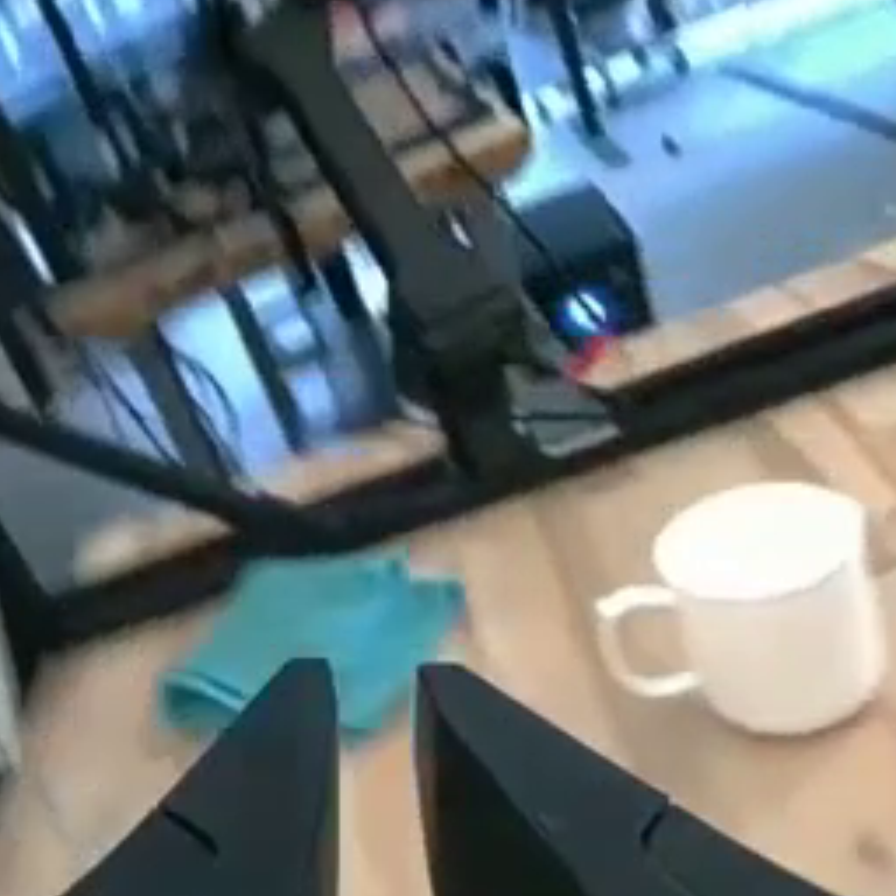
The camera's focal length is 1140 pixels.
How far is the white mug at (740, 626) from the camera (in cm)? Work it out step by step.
True span ≈ 11.0 cm
Edges: (740, 488), (740, 726)
Span in the image = 726 - 488 = 238 px
Depth = focal length × true span / span in the image = 1140 × 11.0 / 238 = 52.7 cm
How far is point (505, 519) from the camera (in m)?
0.77
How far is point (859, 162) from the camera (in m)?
3.24
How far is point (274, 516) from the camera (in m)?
0.80
